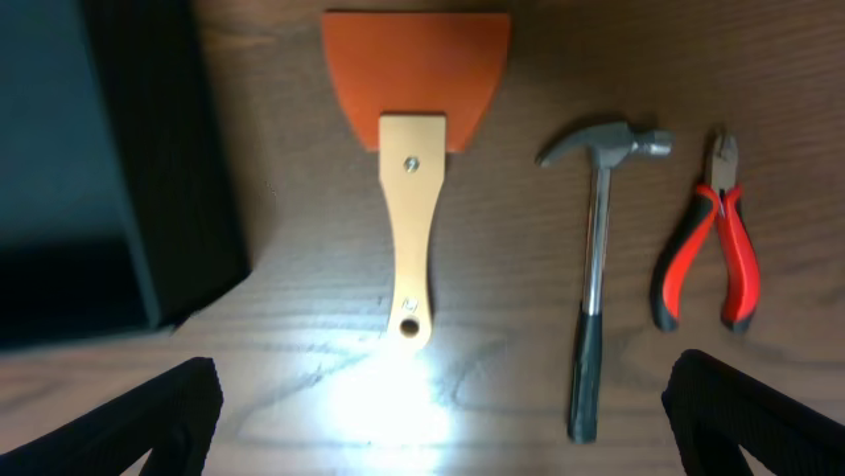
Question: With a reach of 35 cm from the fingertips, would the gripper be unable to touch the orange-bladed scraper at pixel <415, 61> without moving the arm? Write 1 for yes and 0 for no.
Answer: 0

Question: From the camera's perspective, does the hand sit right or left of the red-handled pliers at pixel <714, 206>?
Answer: left

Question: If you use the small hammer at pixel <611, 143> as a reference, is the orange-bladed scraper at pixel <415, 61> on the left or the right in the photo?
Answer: left

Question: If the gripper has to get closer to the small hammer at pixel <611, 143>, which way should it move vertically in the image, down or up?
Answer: up

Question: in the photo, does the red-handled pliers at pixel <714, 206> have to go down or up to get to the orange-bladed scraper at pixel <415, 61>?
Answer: up

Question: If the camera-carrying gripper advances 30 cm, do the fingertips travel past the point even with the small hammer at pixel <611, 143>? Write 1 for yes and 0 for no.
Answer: 1

